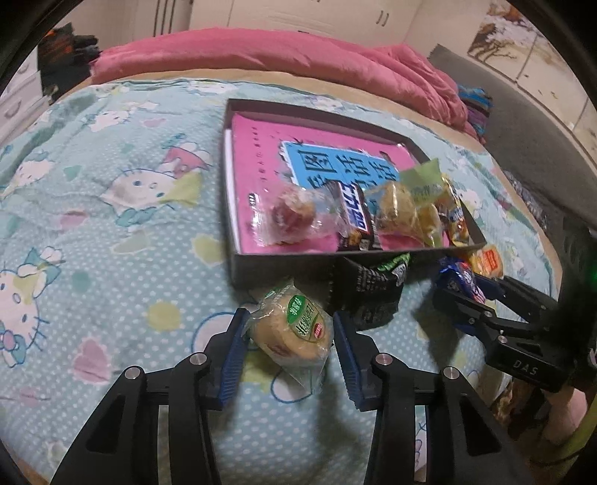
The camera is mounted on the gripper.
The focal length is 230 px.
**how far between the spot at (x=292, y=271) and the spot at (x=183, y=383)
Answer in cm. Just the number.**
9.3

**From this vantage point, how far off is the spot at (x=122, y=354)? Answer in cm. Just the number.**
9.4

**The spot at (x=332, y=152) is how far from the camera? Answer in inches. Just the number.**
10.3

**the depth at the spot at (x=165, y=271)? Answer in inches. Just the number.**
5.1

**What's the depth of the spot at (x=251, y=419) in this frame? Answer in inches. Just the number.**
4.0

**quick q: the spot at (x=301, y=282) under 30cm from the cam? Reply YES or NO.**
YES.

